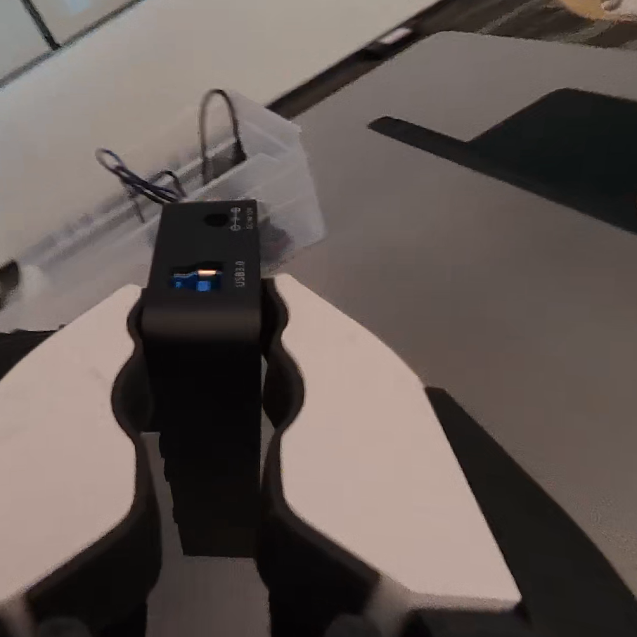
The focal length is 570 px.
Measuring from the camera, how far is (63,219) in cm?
272.3

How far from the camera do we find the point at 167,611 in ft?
0.954

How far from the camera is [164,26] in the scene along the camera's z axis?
2554 mm

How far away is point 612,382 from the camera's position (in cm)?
31.6

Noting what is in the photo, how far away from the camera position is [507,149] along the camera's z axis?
50.6 centimetres

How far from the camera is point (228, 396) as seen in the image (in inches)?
4.78

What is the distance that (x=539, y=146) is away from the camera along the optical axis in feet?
1.617

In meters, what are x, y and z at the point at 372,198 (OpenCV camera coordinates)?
(0.040, -0.106, 0.523)

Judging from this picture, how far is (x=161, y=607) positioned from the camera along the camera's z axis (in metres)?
0.294

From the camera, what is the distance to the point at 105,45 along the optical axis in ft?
8.112

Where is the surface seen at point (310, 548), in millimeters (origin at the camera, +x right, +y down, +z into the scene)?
(-2, 28, 70)
